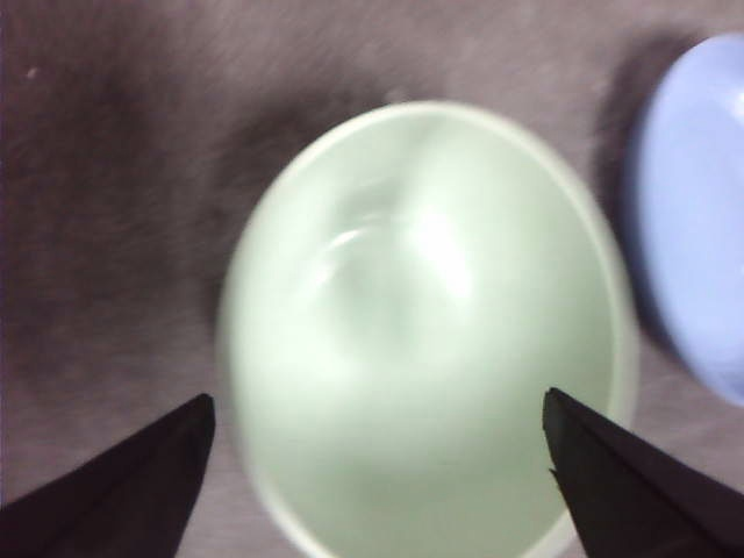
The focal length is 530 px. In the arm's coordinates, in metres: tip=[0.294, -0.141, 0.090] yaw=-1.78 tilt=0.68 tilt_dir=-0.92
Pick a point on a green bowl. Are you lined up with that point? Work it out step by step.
Green bowl: pixel (427, 276)
Going straight down, the gripper lands at: (294, 389)
Offset right in the picture: about 0.053 m
Offset up in the picture: about 0.042 m
Picture right, in the arm's axes = (cos(yaw), sin(yaw)) = (cos(-1.78), sin(-1.78)) = (-0.208, -0.978)
Picture up, in the arm's axes = (-sin(yaw), cos(yaw)) = (0.978, -0.208)
Move = offset right * picture right + offset up * picture up = 0.053 * (-0.208, -0.978) + 0.042 * (0.978, -0.208) = (0.030, -0.061) m
New position = tip + move = (0.294, -0.141) + (0.030, -0.061) = (0.324, -0.202) m
Length of the move = sqrt(0.030^2 + (-0.061)^2) = 0.068 m
Lined up (within 0.02 m)? 0.068 >= 0.02, so no
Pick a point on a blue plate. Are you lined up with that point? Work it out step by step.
Blue plate: pixel (686, 163)
Going straight down, the gripper lands at: (294, 389)
Offset right in the picture: about 0.212 m
Offset up in the picture: about 0.112 m
Picture right, in the arm's axes = (cos(yaw), sin(yaw)) = (cos(-1.78), sin(-1.78)) = (-0.208, -0.978)
Picture up, in the arm's axes = (-sin(yaw), cos(yaw)) = (0.978, -0.208)
Move = offset right * picture right + offset up * picture up = 0.212 * (-0.208, -0.978) + 0.112 * (0.978, -0.208) = (0.065, -0.231) m
New position = tip + move = (0.294, -0.141) + (0.065, -0.231) = (0.359, -0.372) m
Length of the move = sqrt(0.065^2 + (-0.231)^2) = 0.240 m
Lined up (within 0.02 m)? 0.240 >= 0.02, so no
